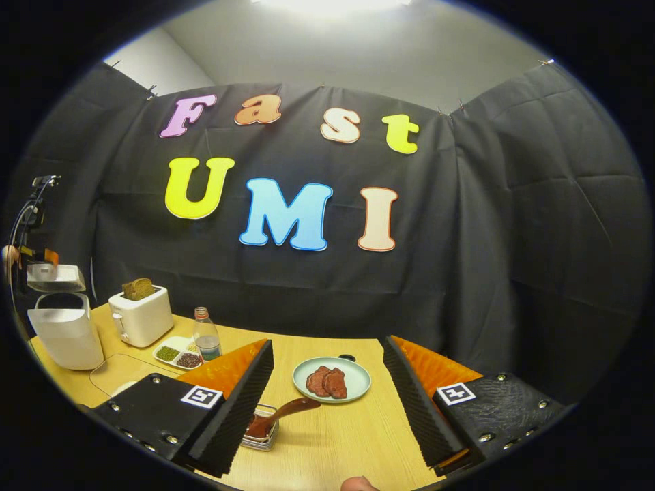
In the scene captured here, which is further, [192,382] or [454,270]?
[454,270]

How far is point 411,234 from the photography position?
89.3cm

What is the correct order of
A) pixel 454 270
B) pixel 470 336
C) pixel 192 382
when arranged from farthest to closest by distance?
pixel 454 270
pixel 470 336
pixel 192 382

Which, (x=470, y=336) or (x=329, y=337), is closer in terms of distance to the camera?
(x=470, y=336)

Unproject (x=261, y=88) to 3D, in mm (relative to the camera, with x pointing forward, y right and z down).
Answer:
(850, -354, -965)

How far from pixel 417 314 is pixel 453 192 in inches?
25.36

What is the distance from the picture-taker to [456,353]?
62.4cm

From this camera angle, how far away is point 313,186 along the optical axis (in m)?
0.865

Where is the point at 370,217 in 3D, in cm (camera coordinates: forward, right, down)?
(87.4, 17.5, -12.6)

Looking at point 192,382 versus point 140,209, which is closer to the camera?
point 192,382

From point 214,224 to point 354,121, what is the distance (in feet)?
2.745

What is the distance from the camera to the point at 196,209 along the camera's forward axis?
0.803 m

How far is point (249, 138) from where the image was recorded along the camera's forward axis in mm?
842

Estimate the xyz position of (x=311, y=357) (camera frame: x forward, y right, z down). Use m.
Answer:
(0.575, -0.047, 0.376)

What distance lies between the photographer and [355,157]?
89.1cm

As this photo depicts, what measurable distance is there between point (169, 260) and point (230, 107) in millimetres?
890

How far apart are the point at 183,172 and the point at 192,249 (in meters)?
0.400

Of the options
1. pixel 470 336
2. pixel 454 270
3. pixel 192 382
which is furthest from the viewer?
pixel 454 270

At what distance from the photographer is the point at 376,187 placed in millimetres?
886

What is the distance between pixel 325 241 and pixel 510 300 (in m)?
0.756

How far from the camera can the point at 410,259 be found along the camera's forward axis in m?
0.872

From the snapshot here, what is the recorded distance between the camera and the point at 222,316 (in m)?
0.806

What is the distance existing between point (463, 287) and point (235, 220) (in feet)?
3.187
